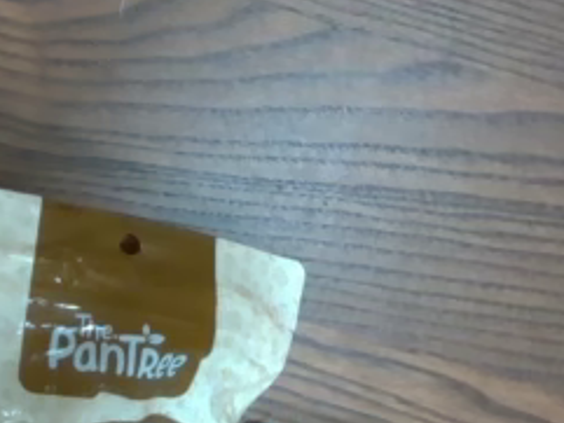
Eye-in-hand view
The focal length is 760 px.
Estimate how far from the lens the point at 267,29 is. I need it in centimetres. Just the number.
30.8
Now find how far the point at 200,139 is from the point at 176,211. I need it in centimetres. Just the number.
3.0
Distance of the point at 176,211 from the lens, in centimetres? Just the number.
30.1
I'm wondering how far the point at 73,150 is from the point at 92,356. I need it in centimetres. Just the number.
8.9
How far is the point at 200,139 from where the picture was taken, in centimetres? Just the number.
30.3
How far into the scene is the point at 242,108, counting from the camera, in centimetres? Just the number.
30.6
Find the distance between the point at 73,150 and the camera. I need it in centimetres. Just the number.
29.1
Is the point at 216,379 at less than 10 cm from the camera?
no
